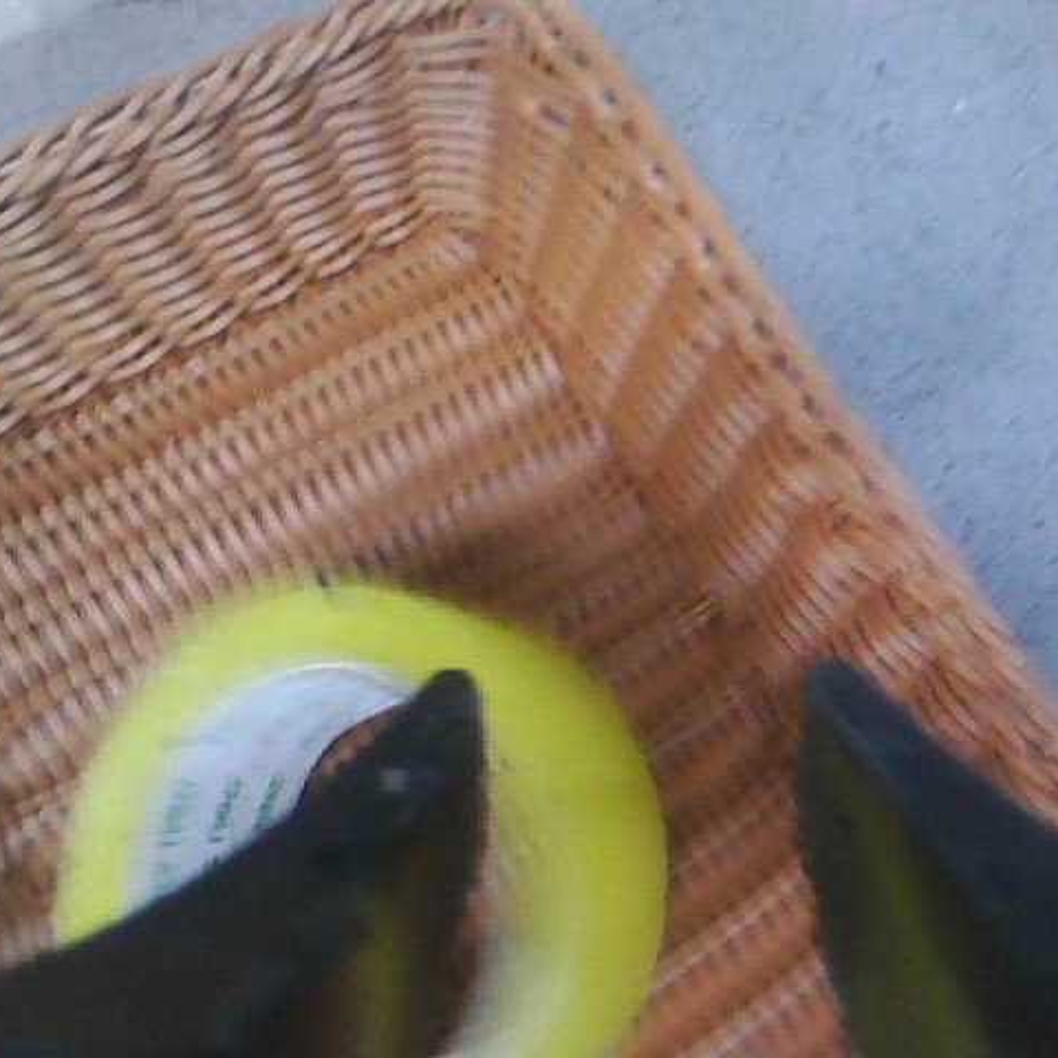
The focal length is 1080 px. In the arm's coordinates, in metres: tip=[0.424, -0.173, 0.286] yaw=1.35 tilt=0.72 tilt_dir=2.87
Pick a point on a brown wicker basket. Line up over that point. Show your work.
Brown wicker basket: pixel (378, 296)
Where the gripper would land: (593, 837)
Offset right in the picture ~ -0.064 m
Offset up in the picture ~ 0.145 m
Picture right, in the arm's axes = (cos(yaw), sin(yaw)) = (cos(1.35), sin(1.35)) = (0.219, 0.976)
Picture up, in the arm's axes = (-sin(yaw), cos(yaw)) = (-0.976, 0.219)
Move = offset right * picture right + offset up * picture up = -0.064 * (0.219, 0.976) + 0.145 * (-0.976, 0.219) = (-0.156, -0.031) m
Goal = tip + move = (0.424, -0.173) + (-0.156, -0.031) = (0.268, -0.204) m
Distance to move = sqrt((-0.156)**2 + (-0.031)**2) = 0.159 m
Lined up to begin with (within 0.02 m)? 0.159 >= 0.02, so no
